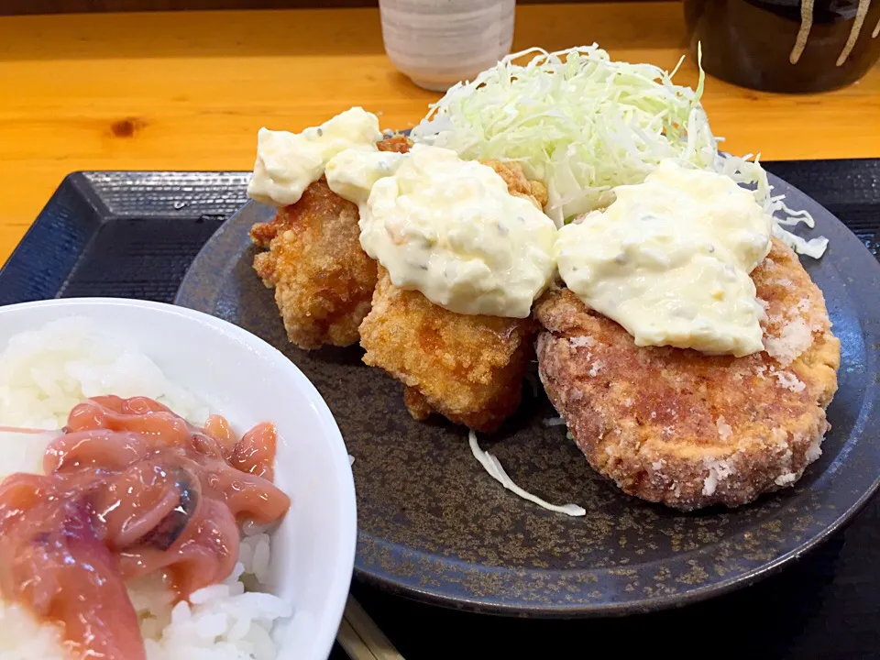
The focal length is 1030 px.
Tell me the distance between the camera and the tartar sauce at pixel [448, 228]. I need it in cm. Digits only.
Answer:
32.7
Tell me the distance between the camera and the surface at [722, 378]. I need it in cm. Digits only.
Answer:
31.3
Tell me the distance between the camera and the shredded cabbage at pixel [590, 128]. I need it in cm. Digits only.
Answer:
39.8
Tell me the distance between the camera and the fried cutlet at pixel [697, 396]. I need it in cm. Digits only.
Answer:
31.1
Tell me the distance between the camera and the surface at [760, 477]. I need it in cm. Digits only.
Answer:
30.2
Tell me the distance between the camera and the surface at [608, 344]. I need it in cm. Digits only.
Answer:
32.1
